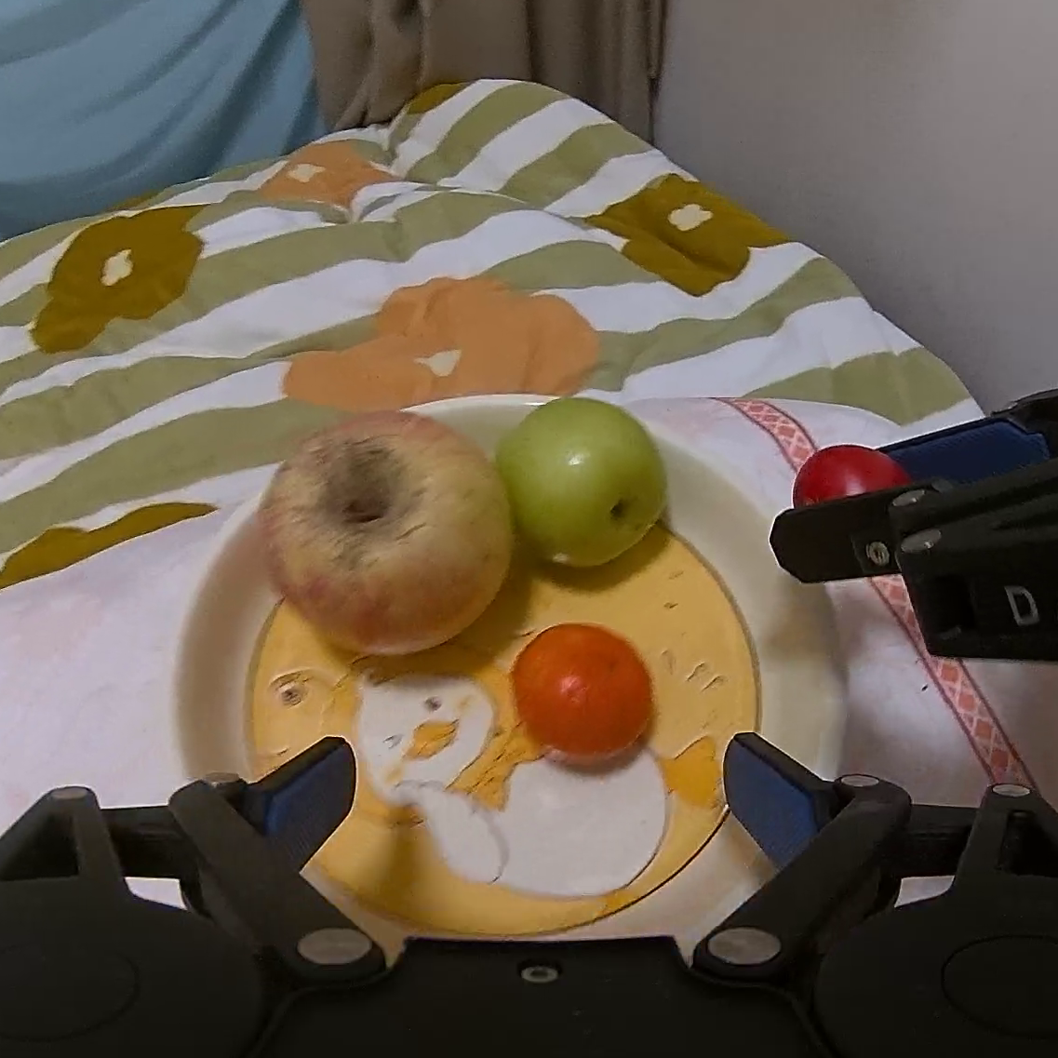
### To help a person at the camera spot the green apple located at (580, 470), should I tell them it's left or right of the red tomato located at (843, 470)?
Left

### As the camera sees it, on which side, right or left, is the large apple located at (389, 516) free to be touched without a sideways swipe also catching the red tomato located at (843, 470)?
Left

### If the image were flipped left-to-right, on which side of the green apple located at (580, 470) would the large apple located at (389, 516) be, right or left?
Right

### If the photo were flipped horizontally, which side would the cream plate located at (792, 634) be on, left or right?
Left

